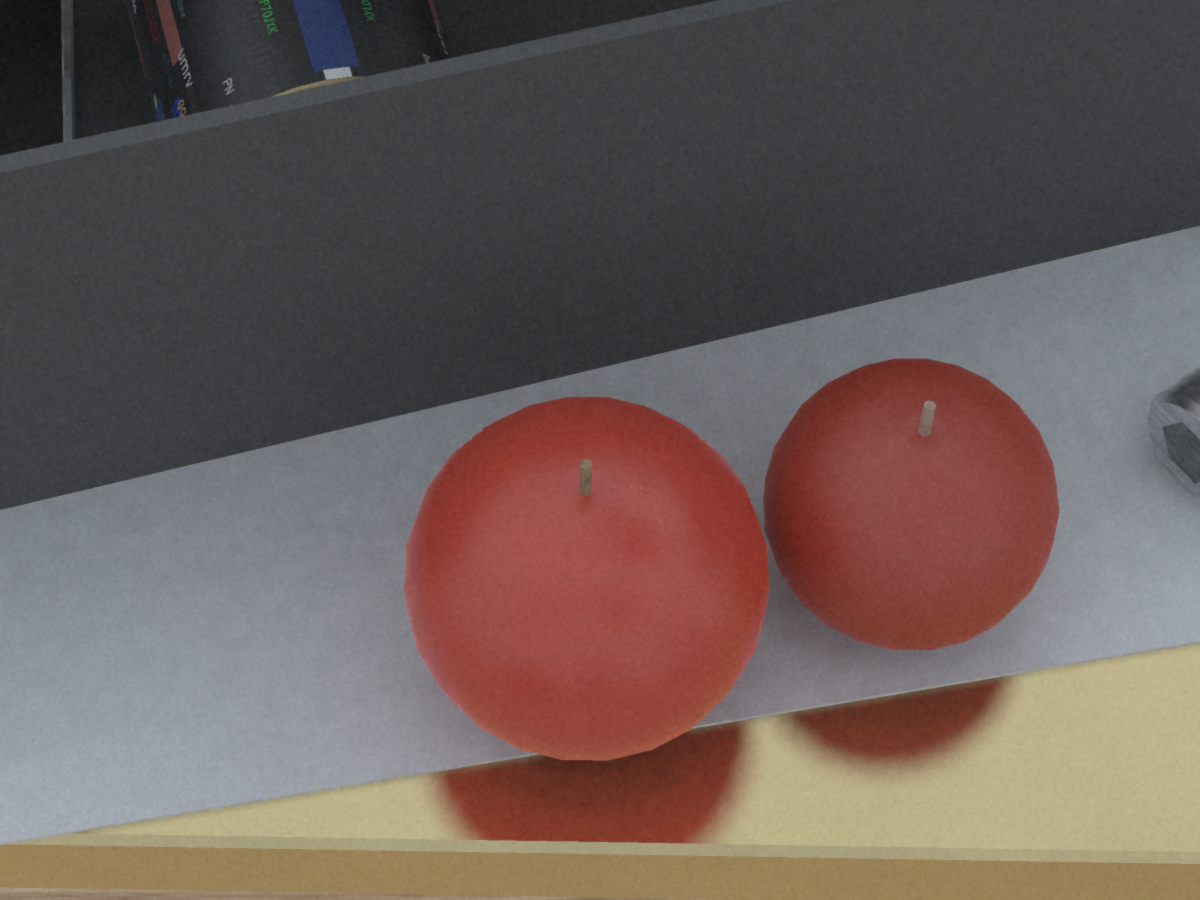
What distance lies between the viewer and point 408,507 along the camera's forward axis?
60.8 cm

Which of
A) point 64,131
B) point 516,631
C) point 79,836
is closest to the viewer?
point 516,631

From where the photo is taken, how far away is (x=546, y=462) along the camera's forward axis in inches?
20.88

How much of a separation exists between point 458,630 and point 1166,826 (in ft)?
0.543

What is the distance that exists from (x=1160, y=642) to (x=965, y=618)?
0.203ft

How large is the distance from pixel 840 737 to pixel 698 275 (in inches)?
4.53

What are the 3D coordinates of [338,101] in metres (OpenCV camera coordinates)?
(-0.053, -0.071, 0.520)

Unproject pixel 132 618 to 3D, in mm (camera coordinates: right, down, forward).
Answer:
(-108, 39, 592)

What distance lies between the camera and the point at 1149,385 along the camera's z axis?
627 mm

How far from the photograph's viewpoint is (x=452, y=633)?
53.0 centimetres

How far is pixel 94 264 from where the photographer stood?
54.2 cm

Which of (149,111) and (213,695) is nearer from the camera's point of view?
(213,695)

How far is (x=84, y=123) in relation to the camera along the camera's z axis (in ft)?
2.188

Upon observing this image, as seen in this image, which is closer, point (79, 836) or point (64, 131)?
point (79, 836)

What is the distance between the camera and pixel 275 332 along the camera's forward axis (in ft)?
1.902

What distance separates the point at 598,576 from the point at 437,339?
0.341 feet

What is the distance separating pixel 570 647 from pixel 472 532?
0.032 meters

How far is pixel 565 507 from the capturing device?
52.3cm

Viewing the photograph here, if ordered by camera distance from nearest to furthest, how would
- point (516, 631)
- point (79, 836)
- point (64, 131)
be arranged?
point (516, 631) < point (79, 836) < point (64, 131)

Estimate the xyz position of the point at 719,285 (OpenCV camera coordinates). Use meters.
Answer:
(0.029, -0.040, 0.614)

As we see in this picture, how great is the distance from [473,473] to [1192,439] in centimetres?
18.3

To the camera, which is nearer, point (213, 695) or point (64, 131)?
point (213, 695)

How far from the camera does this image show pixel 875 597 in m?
0.549
